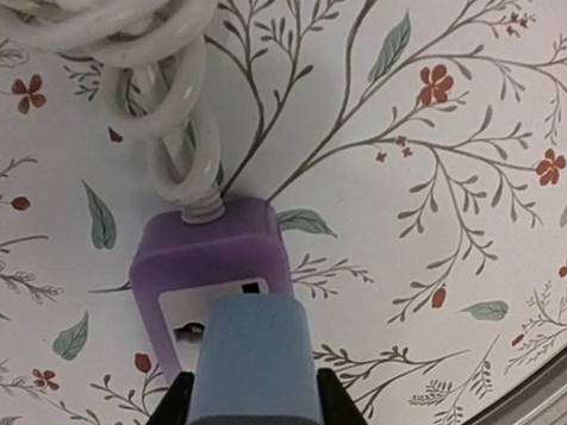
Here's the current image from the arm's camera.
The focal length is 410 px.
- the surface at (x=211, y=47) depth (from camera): 0.123 m
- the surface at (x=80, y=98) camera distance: 0.122 m
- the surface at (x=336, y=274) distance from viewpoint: 0.158 m
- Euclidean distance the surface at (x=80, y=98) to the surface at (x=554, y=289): 0.237 m
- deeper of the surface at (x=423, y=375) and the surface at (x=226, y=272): The surface at (x=423, y=375)
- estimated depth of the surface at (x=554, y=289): 0.183 m
